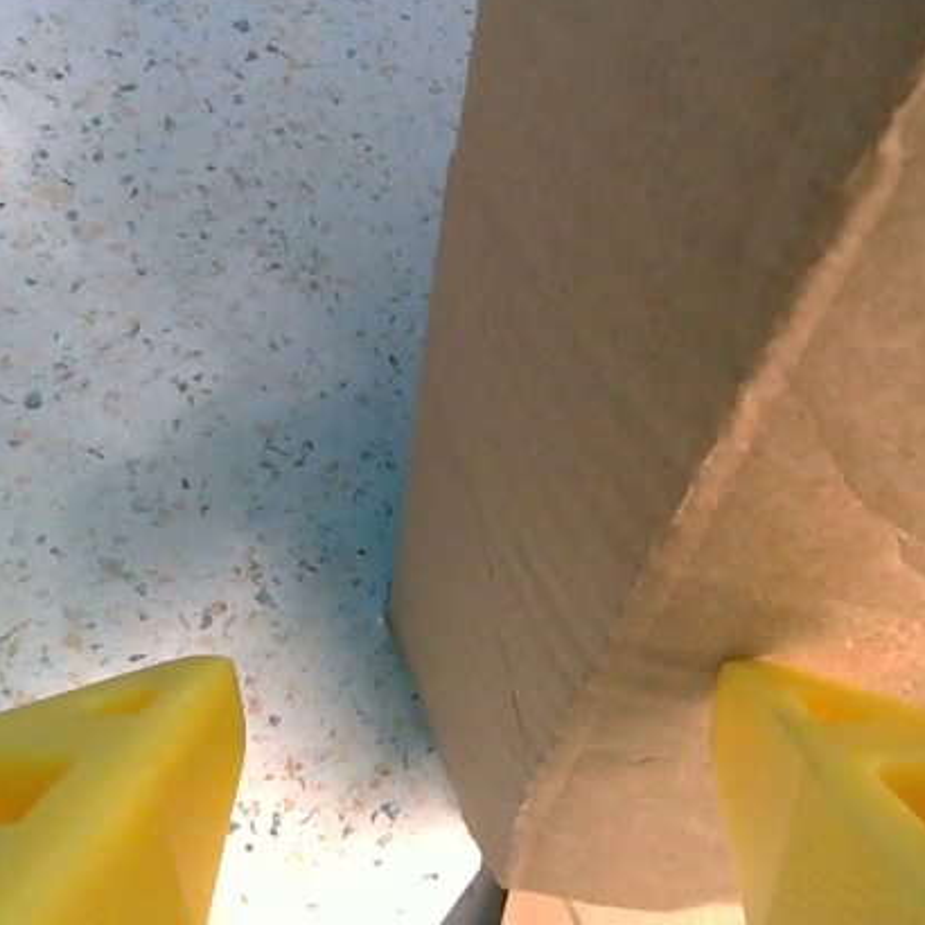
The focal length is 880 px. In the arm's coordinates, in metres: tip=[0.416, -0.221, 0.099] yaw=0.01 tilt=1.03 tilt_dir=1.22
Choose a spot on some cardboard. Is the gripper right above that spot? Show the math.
Cardboard: at (804, 377)
Where the gripper would land: (244, 747)
Offset right in the picture ≈ -0.001 m
Offset up in the picture ≈ 0.017 m
Picture right, in the arm's axes = (cos(yaw), sin(yaw)) = (cos(0.01), sin(0.01)) = (1.000, 0.010)
Picture up, in the arm's axes = (-sin(yaw), cos(yaw)) = (-0.010, 1.000)
Move = offset right × picture right + offset up × picture up = -0.001 × (1.000, 0.010) + 0.017 × (-0.010, 1.000) = (-0.001, 0.017) m
Goal = tip + move = (0.416, -0.221) + (-0.001, 0.017) = (0.415, -0.204) m
Distance to move = √((-0.001)² + 0.017²) = 0.017 m
Lined up (within 0.02 m)? 0.017 < 0.02, so yes
